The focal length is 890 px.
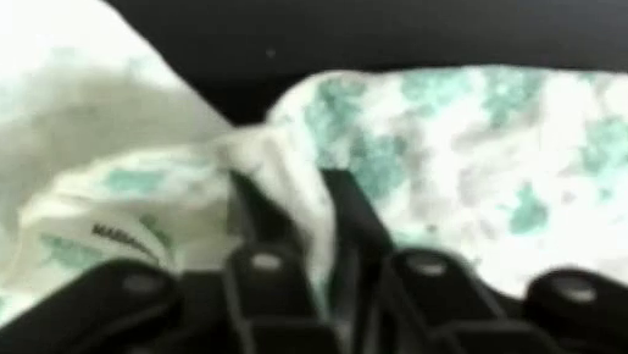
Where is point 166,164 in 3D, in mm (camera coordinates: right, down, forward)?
(-27, -2, 163)

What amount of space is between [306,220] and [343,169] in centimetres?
2.1

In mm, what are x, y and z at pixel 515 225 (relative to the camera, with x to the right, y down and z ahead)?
(36, 9, 177)

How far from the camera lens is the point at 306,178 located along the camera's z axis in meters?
0.159

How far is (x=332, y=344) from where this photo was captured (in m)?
0.104

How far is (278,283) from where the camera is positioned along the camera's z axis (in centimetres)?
12.4

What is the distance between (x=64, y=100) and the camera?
0.165 metres

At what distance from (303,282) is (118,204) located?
5.0 centimetres

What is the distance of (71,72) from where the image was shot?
164 mm

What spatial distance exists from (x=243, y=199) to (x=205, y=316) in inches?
1.42

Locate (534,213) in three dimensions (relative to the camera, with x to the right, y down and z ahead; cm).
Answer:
(4.0, 0.6, 17.8)

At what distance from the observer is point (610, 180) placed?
0.180 metres

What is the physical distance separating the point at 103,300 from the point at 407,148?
0.257ft

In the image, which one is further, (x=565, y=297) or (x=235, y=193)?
(x=235, y=193)

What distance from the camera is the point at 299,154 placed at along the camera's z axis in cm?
16.2

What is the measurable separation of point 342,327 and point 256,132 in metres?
0.041

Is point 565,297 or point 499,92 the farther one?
point 499,92

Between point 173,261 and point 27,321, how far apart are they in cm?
5.4

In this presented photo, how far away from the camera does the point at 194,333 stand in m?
0.120

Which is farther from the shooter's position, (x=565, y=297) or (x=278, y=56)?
(x=278, y=56)

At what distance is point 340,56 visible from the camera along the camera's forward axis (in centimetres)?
17.6
